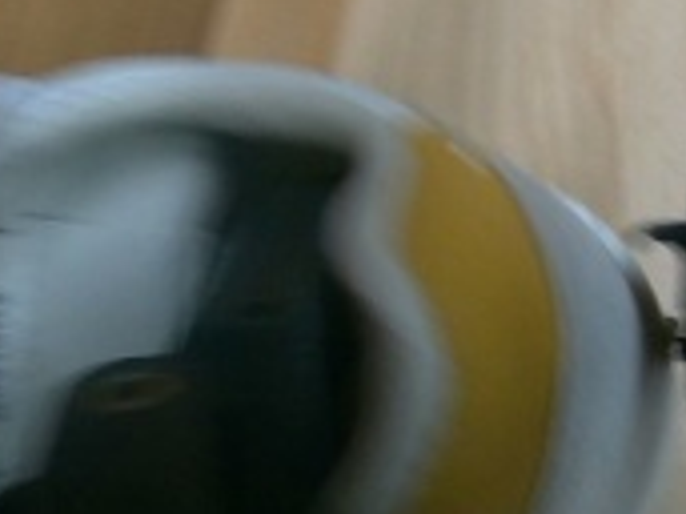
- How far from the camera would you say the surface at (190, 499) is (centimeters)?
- 6.5 cm
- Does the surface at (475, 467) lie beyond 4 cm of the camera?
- Yes
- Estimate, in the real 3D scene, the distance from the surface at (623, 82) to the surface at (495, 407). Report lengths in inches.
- 3.5 in
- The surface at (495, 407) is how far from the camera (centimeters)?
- 8.5 cm
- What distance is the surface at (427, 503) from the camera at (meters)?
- 0.085 m
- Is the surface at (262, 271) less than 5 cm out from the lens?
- No
